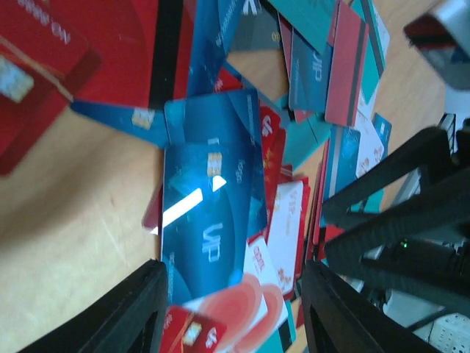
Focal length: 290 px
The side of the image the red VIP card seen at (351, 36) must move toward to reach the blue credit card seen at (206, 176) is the left.
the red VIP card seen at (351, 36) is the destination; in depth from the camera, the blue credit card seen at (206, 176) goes farther
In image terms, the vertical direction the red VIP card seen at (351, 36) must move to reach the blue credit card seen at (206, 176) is down.
